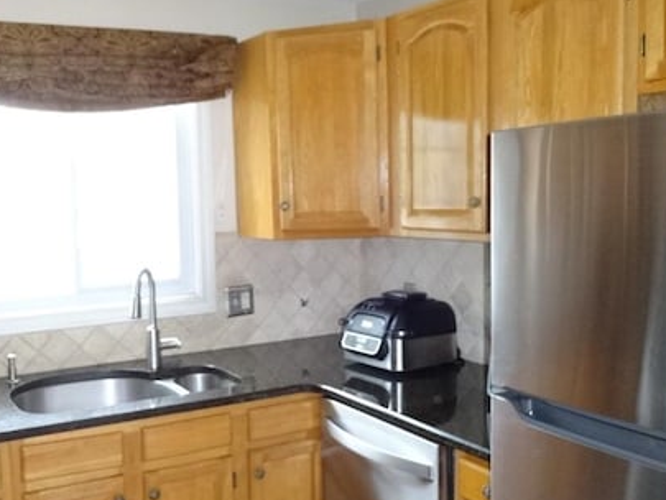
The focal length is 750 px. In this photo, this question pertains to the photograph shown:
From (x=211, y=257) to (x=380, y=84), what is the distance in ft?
3.04

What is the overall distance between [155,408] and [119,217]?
0.90 m

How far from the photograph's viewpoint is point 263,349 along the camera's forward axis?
300 centimetres

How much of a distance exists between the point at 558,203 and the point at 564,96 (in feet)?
2.01

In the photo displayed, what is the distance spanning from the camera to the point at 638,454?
1439 mm

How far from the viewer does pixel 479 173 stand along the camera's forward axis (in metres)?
2.34

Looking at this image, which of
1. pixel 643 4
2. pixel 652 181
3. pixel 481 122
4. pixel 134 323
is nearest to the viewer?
pixel 652 181

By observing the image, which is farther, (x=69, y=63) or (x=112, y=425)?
(x=69, y=63)

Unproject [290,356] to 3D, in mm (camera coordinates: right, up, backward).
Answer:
(-167, -409, -2889)

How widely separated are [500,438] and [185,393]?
1159mm

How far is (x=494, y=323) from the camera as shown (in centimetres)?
173

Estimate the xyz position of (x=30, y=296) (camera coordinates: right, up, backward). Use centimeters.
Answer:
(-110, -17, -265)

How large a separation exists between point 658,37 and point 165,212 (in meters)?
1.81

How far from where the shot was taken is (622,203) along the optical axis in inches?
57.0

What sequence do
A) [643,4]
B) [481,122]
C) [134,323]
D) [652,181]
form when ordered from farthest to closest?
[134,323]
[481,122]
[643,4]
[652,181]

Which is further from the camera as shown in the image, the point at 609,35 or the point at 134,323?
the point at 134,323

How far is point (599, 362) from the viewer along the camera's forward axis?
58.7 inches

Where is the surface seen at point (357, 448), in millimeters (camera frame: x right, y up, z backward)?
(73, -606, -2305)

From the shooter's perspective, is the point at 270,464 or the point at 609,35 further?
the point at 270,464

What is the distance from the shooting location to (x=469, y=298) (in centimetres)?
285

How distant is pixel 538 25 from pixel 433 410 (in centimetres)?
112

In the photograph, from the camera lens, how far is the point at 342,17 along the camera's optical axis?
321 centimetres

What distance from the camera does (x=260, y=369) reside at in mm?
2682
